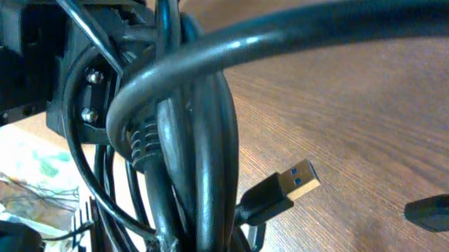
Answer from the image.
Input: How far forward, along the gripper's axis, is the plug at (x=268, y=198) from the tips of the jaws? Answer in cm. Answer in JSON.
Output: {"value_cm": 3.0}
Input: Which way should the end effector shift to line up with the plug at (x=268, y=198), left or right? Answer in JSON.
Output: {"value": "right"}
